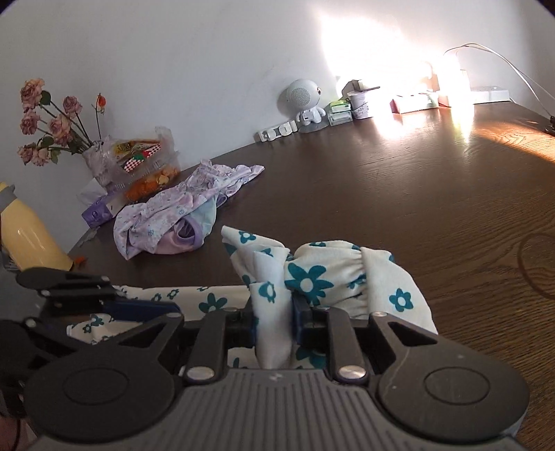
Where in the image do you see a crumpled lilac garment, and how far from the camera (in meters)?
[173,212], 0.384 meters

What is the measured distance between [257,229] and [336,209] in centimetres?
10.1

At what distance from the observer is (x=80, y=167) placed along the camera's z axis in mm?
695

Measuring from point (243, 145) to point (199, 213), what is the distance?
0.388 metres

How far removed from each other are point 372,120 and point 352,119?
0.056 metres

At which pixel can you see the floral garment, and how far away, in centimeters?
[323,274], 12.1 centimeters

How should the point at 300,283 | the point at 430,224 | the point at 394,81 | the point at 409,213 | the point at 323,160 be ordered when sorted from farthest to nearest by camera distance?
the point at 394,81
the point at 323,160
the point at 409,213
the point at 430,224
the point at 300,283

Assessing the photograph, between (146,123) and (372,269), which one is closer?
(372,269)

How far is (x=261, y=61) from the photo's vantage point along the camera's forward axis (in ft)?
1.826

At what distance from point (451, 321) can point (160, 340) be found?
0.574 ft

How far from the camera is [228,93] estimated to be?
62.0cm

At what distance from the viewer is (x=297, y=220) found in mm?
309

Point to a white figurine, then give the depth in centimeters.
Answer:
(307,104), 56.0 centimeters

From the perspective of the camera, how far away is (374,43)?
0.481m

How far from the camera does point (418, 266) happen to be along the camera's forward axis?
0.625 ft

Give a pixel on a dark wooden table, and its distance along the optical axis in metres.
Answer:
(399, 194), 0.275 metres

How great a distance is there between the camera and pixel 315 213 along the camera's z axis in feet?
1.006

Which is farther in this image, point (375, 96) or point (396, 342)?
point (375, 96)

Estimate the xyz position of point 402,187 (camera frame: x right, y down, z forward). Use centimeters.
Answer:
(15.0, -5.7, 28.2)

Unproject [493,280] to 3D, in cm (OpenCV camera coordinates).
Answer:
(16.8, 3.5, 14.6)

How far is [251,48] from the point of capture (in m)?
0.536
